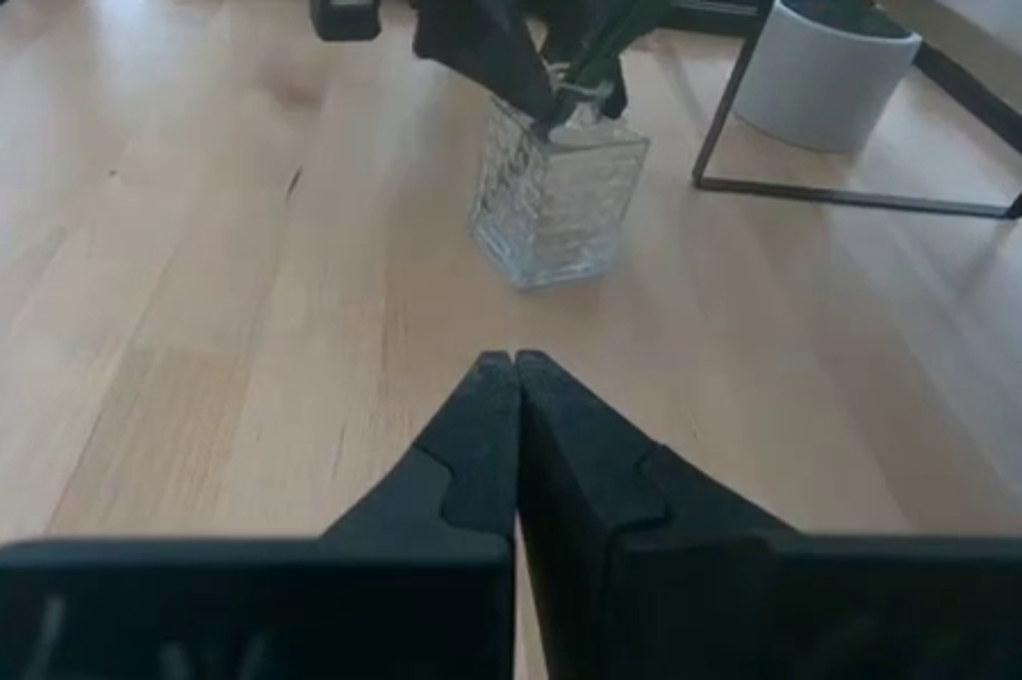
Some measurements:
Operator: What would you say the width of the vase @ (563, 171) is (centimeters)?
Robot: roughly 6.7 centimeters
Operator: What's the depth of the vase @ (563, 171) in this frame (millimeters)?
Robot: roughly 299 millimeters
